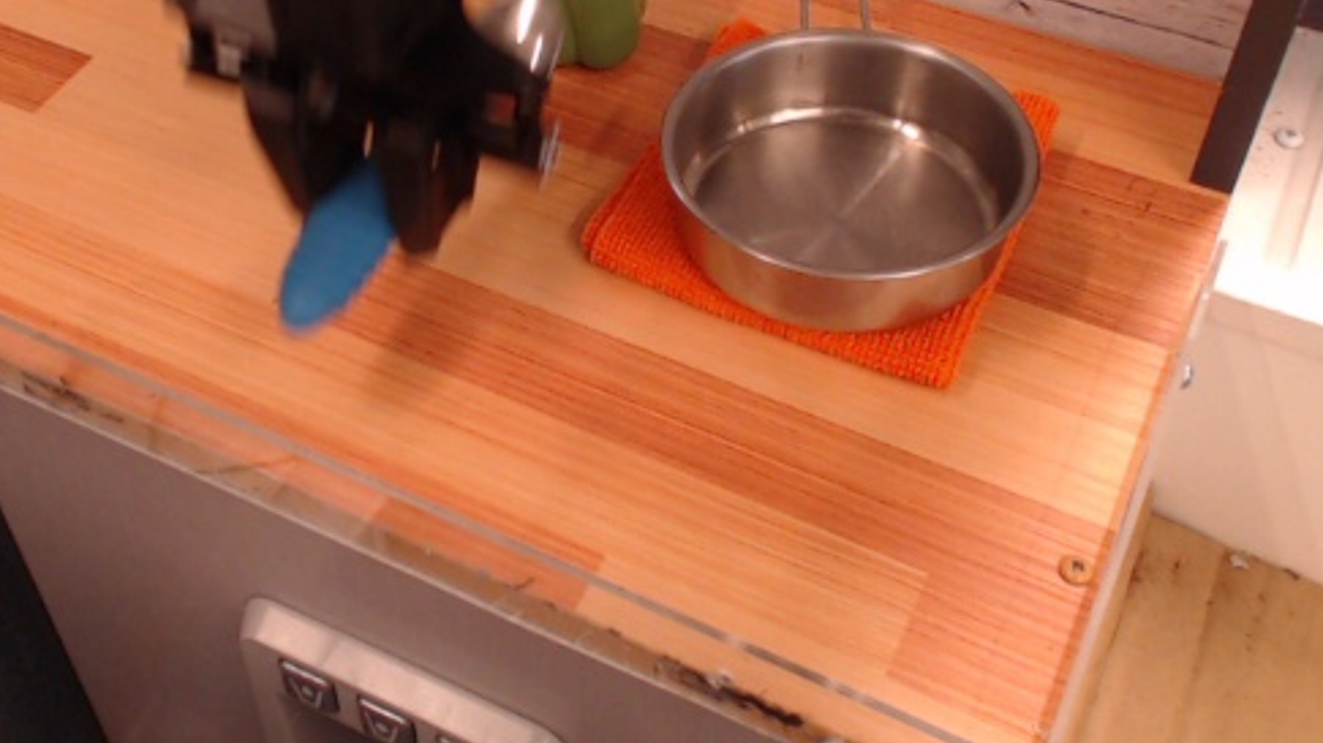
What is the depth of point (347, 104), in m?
0.409
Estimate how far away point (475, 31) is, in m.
0.392
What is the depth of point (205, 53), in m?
0.420
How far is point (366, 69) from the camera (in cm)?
38.4
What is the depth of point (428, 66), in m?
0.385
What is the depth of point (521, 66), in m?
0.383
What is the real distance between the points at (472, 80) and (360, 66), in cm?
2.7
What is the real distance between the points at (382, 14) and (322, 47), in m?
0.018
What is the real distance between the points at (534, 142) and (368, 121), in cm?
4.6
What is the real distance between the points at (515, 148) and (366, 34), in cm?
4.5
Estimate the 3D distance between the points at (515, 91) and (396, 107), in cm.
3.9
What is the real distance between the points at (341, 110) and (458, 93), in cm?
4.3
